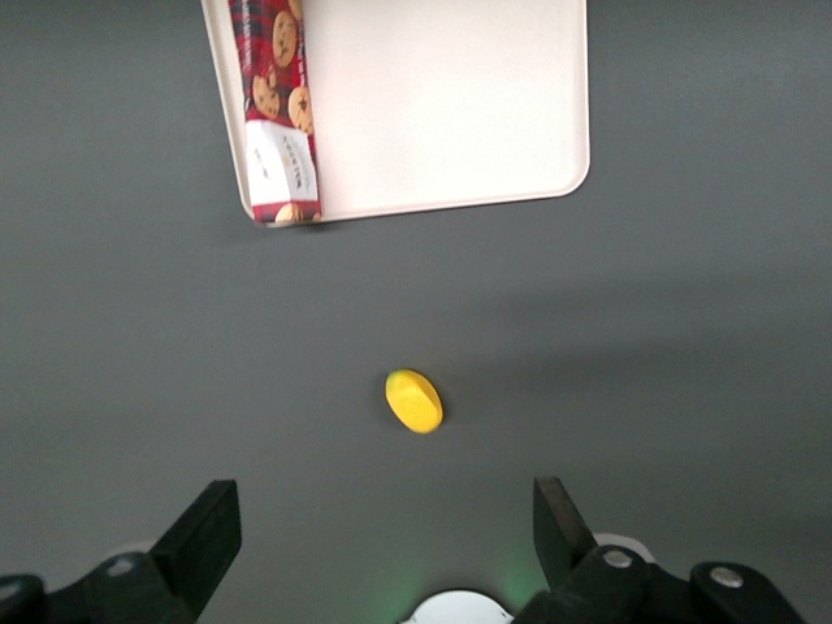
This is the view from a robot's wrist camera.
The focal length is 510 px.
The in-plane displacement between the gripper axis and the box at column 278, row 111 amounts to 12 centimetres left and 20 centimetres up.
Along the gripper's pointing direction, the box at column 278, row 111 lies ahead of the fingertips by 36 centimetres.
